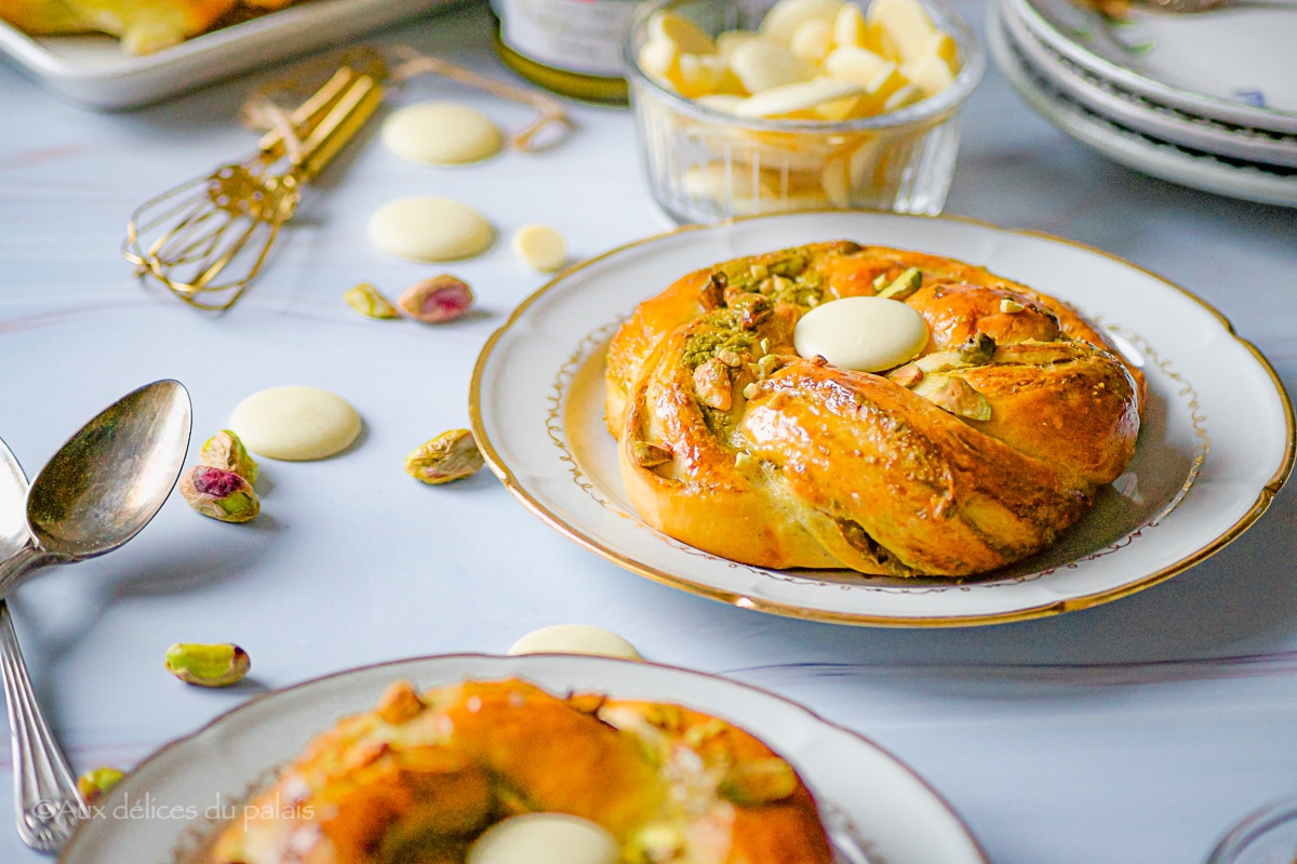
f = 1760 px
- Can you tell how far the white chocolate chunk at pixel <861, 333> is from the camera (mm)? Use a full sentence.
- The white chocolate chunk at pixel <861, 333> is at a depth of 428mm.
- farther from camera: the spoon bowl at pixel <111, 474> than the golden baked pastry at pixel <525, 768>? Yes or no?
- yes
- Is the surface at <1080, 393> nearer the camera than the surface at <237, 277>, or is it the reverse? Use a full sentence.
- Of the surface at <1080, 393> and the surface at <237, 277>, nearest the camera position is the surface at <1080, 393>.
- What's the z-distance of the white chocolate disc at pixel <575, 642> from the camera (mm)? Use a full sentence.
- The distance from the camera to the white chocolate disc at pixel <575, 642> comes out to 397mm.
- What depth would a depth sensor at the camera report for the pistachio kernel on table at pixel <208, 663> (mm)? Use a full sentence.
- The pistachio kernel on table at pixel <208, 663> appears at a camera distance of 388mm.
- How far is the spoon bowl at pixel <111, 474> to the pistachio kernel on table at pixel <208, 663> (mm)? Use a full sentence.
- The straight-line distance between the spoon bowl at pixel <111, 474> and the pistachio kernel on table at pixel <208, 663> is 67mm.
- Depth to the surface at <723, 366>, please. In mm, please. Use a full sentence.
- In camera coordinates, the surface at <723, 366> has a depth of 422mm.
